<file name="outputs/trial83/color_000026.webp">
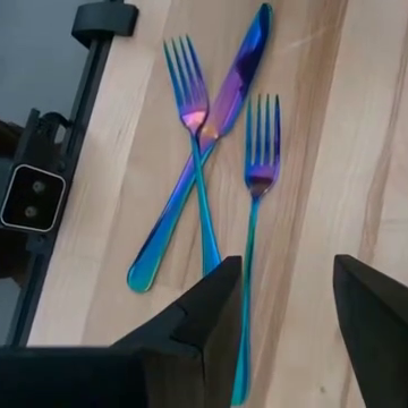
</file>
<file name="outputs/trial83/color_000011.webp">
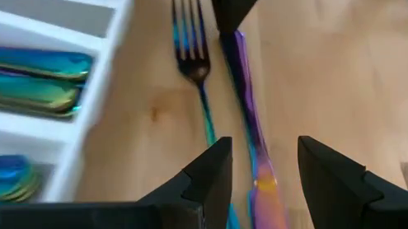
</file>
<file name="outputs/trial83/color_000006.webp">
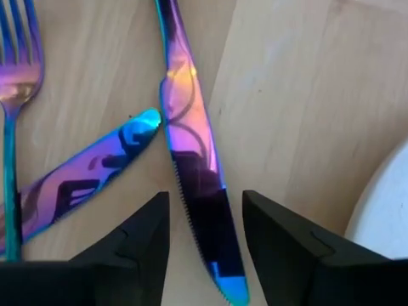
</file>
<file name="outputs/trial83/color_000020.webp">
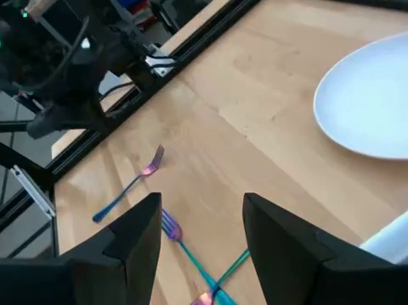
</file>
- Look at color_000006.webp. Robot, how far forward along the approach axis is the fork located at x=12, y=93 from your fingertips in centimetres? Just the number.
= 3
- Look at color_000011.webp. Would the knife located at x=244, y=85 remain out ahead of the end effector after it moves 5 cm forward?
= Yes.
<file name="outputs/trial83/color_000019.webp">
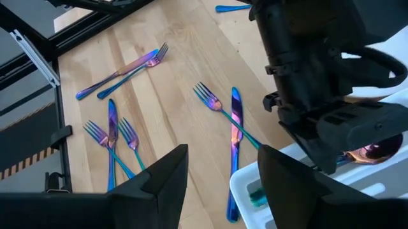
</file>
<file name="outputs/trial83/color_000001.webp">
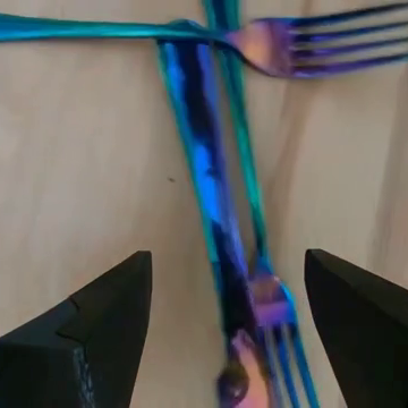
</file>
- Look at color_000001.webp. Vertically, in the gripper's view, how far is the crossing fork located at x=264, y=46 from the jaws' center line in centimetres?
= up by 7
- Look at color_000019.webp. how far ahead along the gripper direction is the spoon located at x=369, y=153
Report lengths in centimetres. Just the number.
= 14
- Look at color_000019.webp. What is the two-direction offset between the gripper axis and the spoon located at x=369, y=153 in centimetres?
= right by 21, down by 8
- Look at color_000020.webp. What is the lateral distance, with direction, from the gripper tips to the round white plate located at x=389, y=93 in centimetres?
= right by 26
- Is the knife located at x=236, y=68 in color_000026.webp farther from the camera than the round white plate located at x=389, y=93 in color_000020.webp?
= No.
